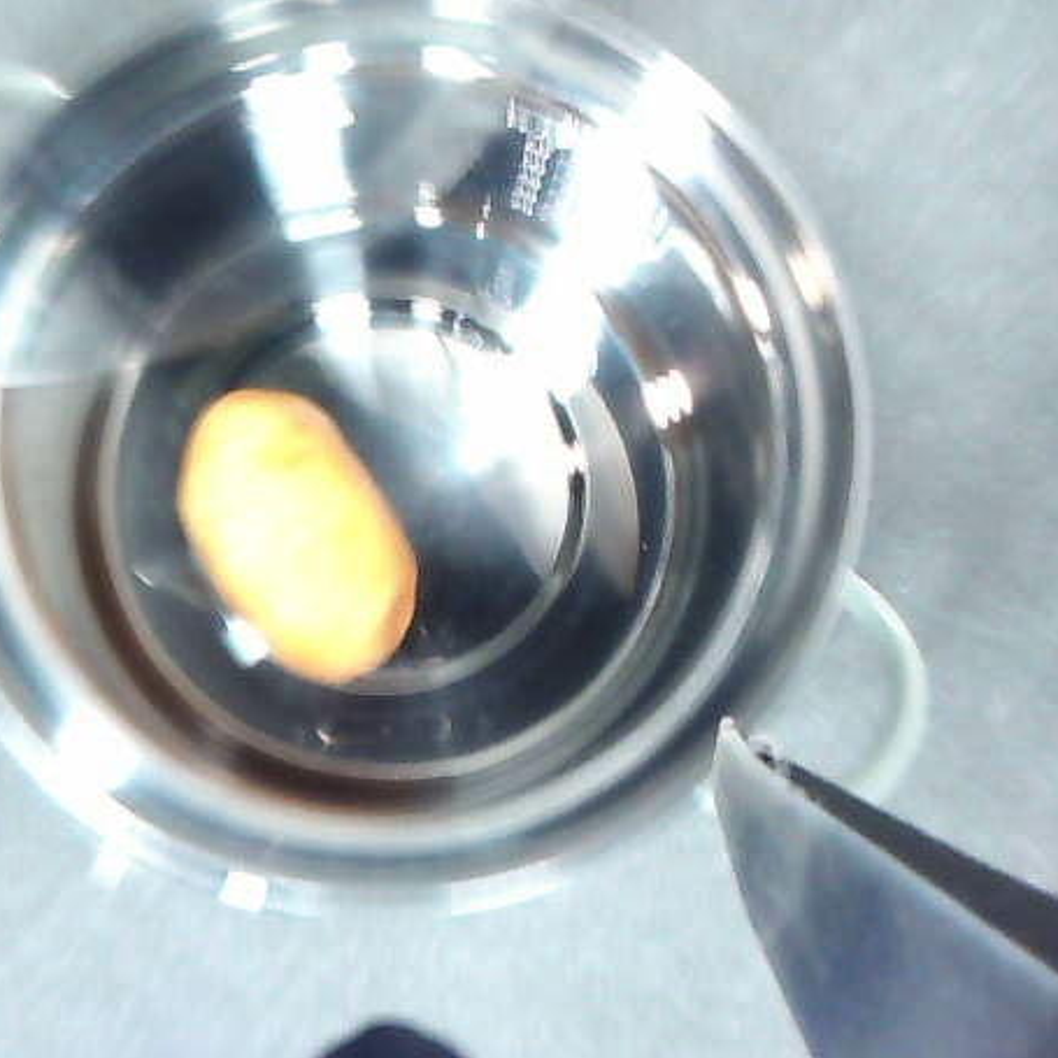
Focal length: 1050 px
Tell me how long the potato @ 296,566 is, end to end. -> My estimate is 9.1cm.
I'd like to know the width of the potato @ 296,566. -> Looks like 5.4cm.
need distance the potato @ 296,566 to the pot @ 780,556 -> Best guess: 12.5cm.
